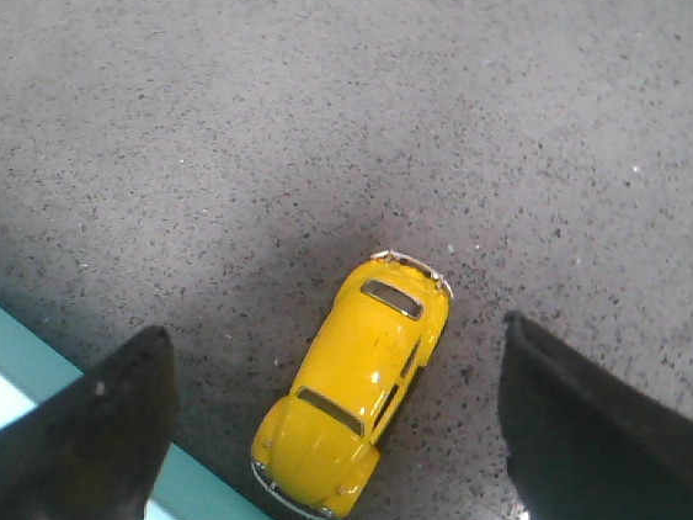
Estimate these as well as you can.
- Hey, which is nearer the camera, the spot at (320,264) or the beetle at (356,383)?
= beetle at (356,383)
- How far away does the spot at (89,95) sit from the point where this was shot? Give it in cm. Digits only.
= 32.1
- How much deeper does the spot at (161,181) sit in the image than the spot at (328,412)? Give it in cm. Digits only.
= 6.9
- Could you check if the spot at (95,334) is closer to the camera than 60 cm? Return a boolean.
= true
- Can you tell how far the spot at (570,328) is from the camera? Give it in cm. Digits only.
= 26.8
